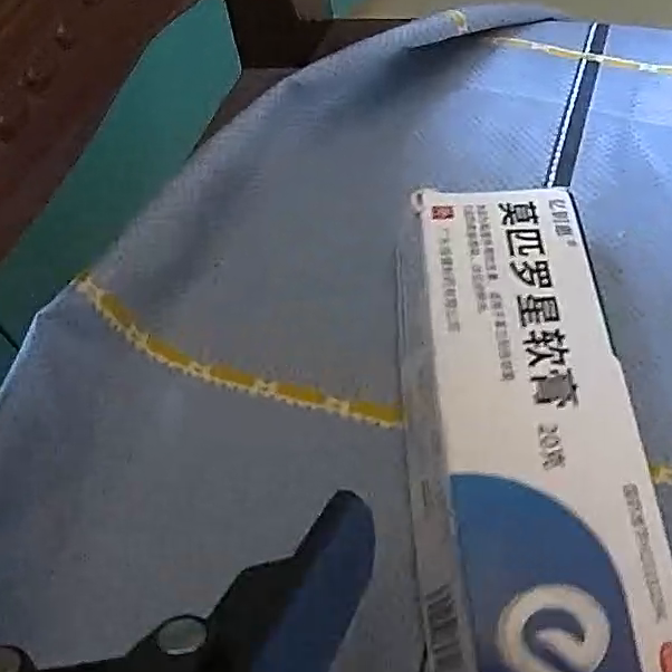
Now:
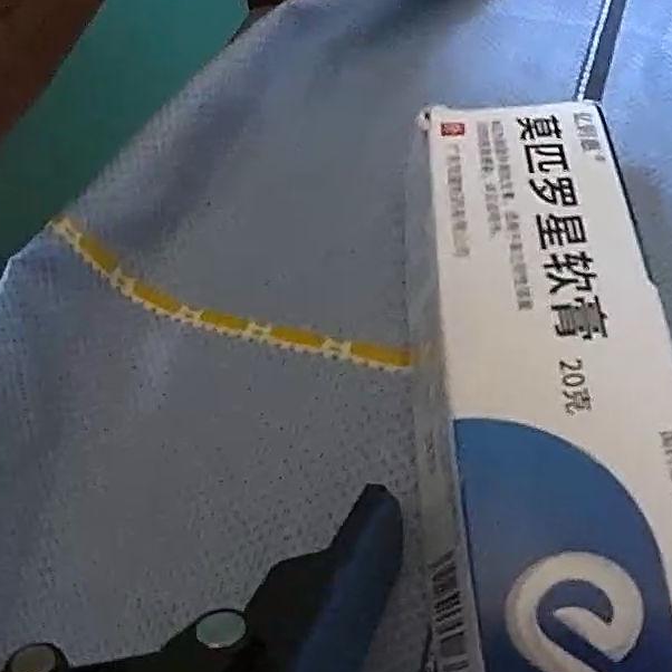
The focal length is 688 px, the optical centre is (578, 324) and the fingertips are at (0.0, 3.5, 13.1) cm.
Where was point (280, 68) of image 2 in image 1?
[280, 140]
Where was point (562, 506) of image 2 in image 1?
[541, 547]
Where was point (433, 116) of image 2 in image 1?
[425, 199]
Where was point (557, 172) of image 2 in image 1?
[535, 256]
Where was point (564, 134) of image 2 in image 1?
[540, 219]
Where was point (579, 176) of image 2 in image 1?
[554, 260]
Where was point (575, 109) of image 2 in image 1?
[550, 196]
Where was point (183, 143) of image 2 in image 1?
[193, 208]
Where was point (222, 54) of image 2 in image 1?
[228, 124]
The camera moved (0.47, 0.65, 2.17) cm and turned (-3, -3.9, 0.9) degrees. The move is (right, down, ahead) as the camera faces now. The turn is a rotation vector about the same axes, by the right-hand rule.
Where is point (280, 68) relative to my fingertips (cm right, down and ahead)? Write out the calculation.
Match in image 1: (280, 140)
Lens distortion: too large to triangulate
Depth ≈ 16.2 cm
Right of the camera ≈ -7.9 cm
Down from the camera ≈ -6.8 cm
Offset = (right, down, depth) - fingertips = (-7.9, -6.8, 16.2) - (0.0, 3.5, 13.1) = (-7.9, -10.3, 3.1) cm
Would the fingertips close on that exact spot? no
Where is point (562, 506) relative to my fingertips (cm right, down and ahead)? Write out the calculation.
Match in image 1: (541, 547)
Lens distortion: small
Corrected for the turn = (541, 547) rotated by (3, 3.9, -0.9) degrees = (591, 508)
Disparity in x = 591 - 562 = 29 px
Pixels from centre = 591 - 578 = 13 px
Depth = (focal length · move right - pixels from centre · move ahead) / disparity = (688 · 0.47 - 13 · 2.17) / 29 = (323.36 - 28.21) / 29 = 295.15 / 29 = 10.2 cm
Right of the camera = (x - centre x) · depth / focal length = (562 - 578) · 10.2 / 688 = -0.2 cm
Down from the camera = (y - centre y) · depth / focal length = (506 - 324) · 10.2 / 688 = 2.7 cm
Offset = (right, down, depth) - fingertips = (-0.2, 2.7, 10.2) - (0.0, 3.5, 13.1) = (-0.2, -0.8, -2.9) cm
Would the fingertips close on that exact spot? maybe
